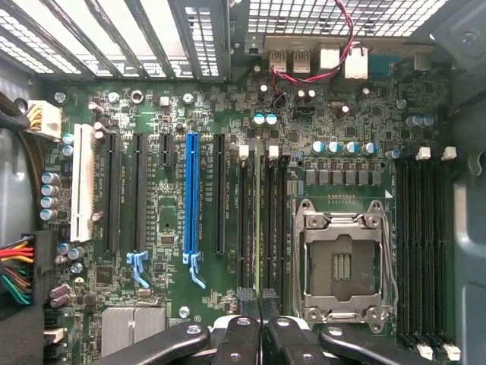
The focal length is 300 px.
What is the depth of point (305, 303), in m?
0.226
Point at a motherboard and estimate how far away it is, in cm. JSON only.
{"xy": [196, 195], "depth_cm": 22.3}
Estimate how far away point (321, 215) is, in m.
0.230
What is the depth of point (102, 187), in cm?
23.0
